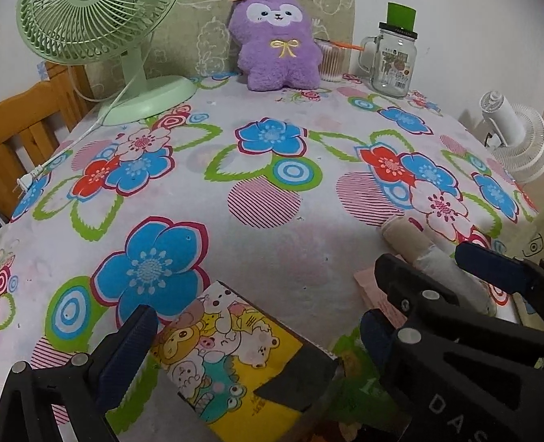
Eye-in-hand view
> Work out how far pixel <299, 209> is from the camera's viewpoint.
180mm
> pixel <229, 233> or pixel <242, 36> nearer to camera
pixel <229, 233>
> Give me the range from the camera to pixel <255, 159>.
221mm
> Can you estimate how far pixel <276, 116> is from pixel <229, 233>?
183mm
> Between pixel <276, 116> and pixel <271, 91>, which is at greater depth?
pixel <271, 91>
